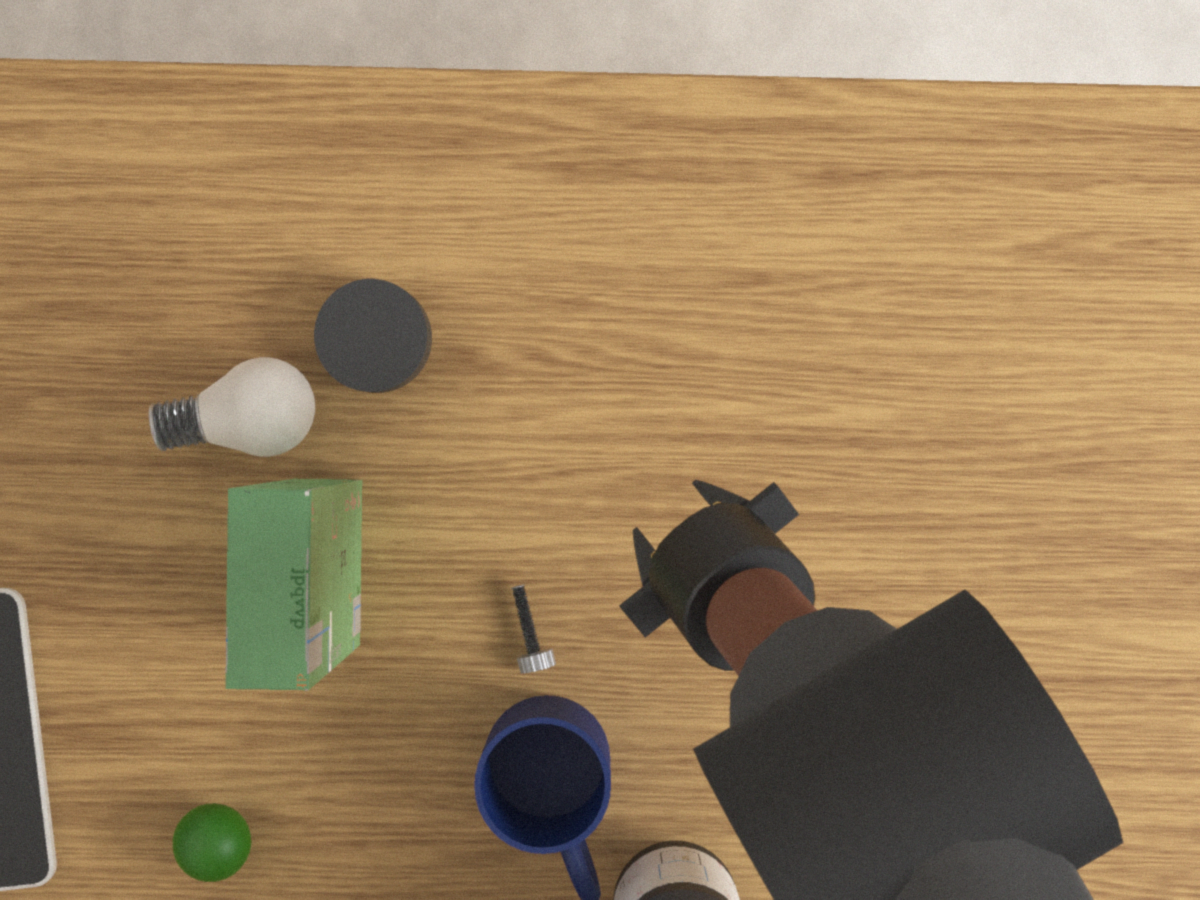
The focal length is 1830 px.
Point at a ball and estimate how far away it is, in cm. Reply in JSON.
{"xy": [211, 842], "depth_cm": 92.4}
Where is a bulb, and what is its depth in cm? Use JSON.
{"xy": [240, 411], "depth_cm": 91.2}
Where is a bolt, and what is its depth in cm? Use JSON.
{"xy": [531, 641], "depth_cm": 94.9}
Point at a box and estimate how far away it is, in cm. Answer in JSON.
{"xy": [292, 581], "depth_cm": 79.1}
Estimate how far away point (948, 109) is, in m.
0.959
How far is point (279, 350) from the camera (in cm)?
96.1
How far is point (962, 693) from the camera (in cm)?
58.7
